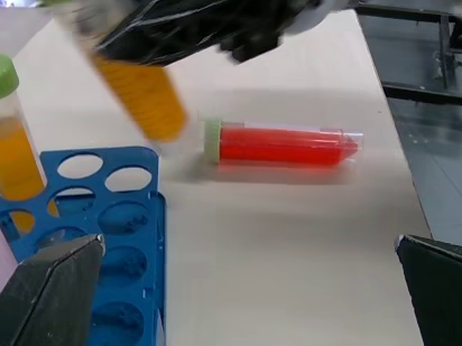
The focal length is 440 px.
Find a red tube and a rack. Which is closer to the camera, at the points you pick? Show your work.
Red tube: at (282, 145), depth ≈ 32.5 cm
Rack: at (122, 330), depth ≈ 19.9 cm
Compare the depths: 19.9 < 32.5
Closer: rack
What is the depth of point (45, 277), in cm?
7.3
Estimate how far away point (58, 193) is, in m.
0.261
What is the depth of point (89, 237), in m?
0.097
